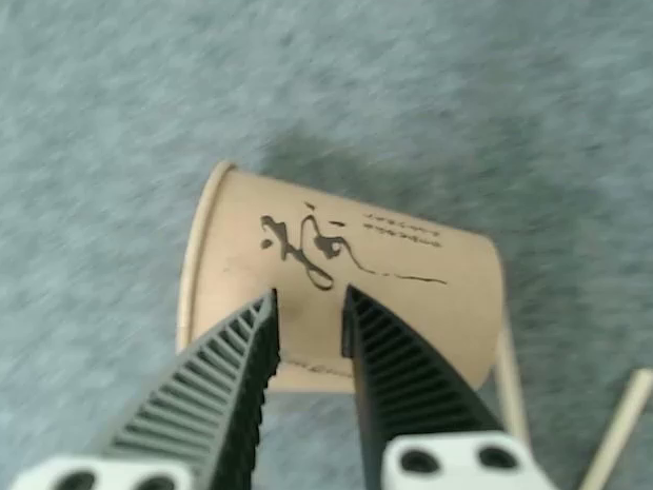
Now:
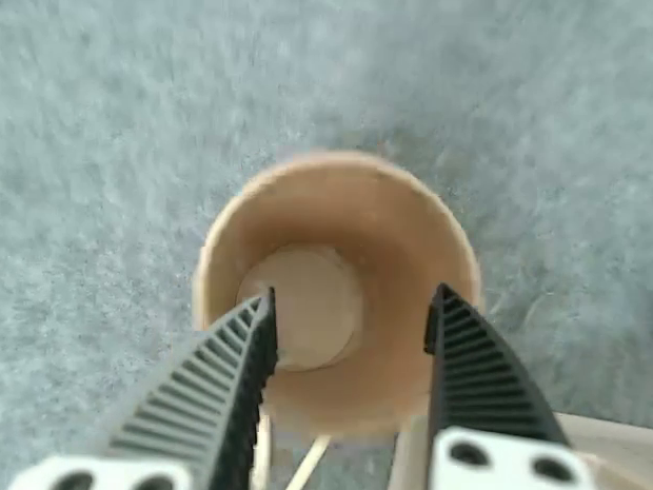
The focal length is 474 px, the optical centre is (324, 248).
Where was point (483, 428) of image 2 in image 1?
on the gripper
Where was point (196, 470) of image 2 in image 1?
on the gripper
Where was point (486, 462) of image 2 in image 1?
on the gripper
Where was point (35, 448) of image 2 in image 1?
[295, 467]
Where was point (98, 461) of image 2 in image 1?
on the gripper
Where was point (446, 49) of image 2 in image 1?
out of view
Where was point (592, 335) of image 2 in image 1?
out of view
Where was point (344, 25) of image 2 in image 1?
out of view
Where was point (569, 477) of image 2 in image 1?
on the gripper
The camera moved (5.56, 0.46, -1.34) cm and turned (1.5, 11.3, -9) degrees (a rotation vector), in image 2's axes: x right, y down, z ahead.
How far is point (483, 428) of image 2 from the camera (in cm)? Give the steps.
Same point in image 1: it moves with the camera, so can't triangulate
Depth ≈ 8.3 cm
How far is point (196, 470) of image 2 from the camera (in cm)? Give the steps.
Same point in image 1: it moves with the camera, so can't triangulate
Depth ≈ 7.4 cm
